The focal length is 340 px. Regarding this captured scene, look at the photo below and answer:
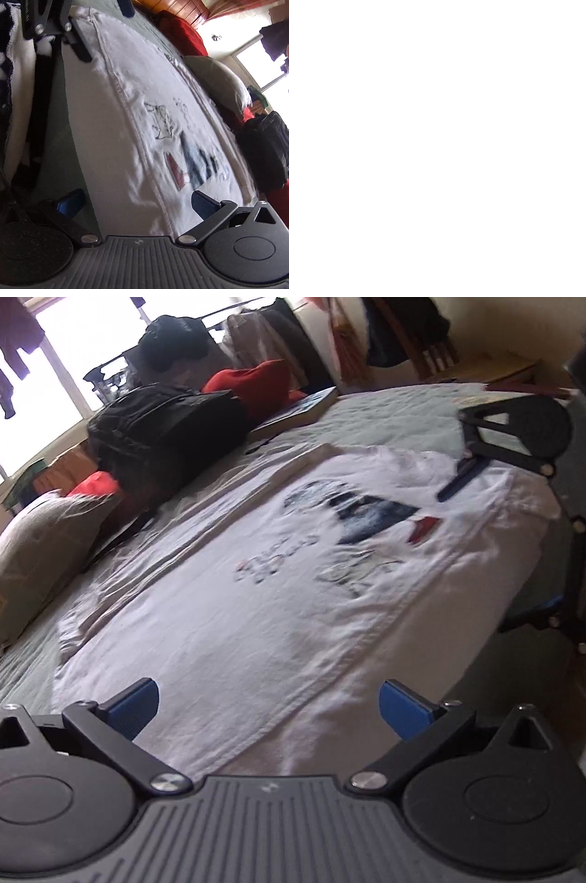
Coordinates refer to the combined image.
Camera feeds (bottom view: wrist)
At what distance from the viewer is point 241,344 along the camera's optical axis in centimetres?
170.5

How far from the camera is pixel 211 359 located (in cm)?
167.7

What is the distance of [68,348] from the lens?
1.68 m

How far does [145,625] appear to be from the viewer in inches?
11.82

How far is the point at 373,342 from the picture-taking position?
41.96 inches

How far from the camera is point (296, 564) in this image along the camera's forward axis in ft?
0.87

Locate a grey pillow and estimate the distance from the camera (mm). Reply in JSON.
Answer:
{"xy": [40, 558], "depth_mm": 610}

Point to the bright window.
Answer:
(33, 386)

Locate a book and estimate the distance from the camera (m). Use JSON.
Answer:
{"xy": [296, 413], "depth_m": 0.764}

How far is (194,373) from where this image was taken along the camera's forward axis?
1.66 m

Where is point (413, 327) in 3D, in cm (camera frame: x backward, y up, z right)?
(-95.4, 100.5, 47.8)

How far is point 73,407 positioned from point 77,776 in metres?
2.82

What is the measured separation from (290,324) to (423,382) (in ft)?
3.70

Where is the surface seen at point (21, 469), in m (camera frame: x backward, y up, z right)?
(-1.774, 0.904, -1.950)

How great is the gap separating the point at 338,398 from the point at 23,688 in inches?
38.82

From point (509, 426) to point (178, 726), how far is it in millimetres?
279

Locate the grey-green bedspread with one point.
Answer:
(387,417)

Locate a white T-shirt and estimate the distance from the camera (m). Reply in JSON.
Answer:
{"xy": [273, 586], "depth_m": 0.256}

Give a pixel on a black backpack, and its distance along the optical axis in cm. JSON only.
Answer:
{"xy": [168, 431], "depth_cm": 63.0}

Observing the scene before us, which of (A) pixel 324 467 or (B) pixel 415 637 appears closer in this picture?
(B) pixel 415 637

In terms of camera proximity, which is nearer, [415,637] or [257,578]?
[415,637]

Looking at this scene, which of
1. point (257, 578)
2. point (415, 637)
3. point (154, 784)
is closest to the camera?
point (154, 784)

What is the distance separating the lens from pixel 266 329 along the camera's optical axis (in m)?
1.60
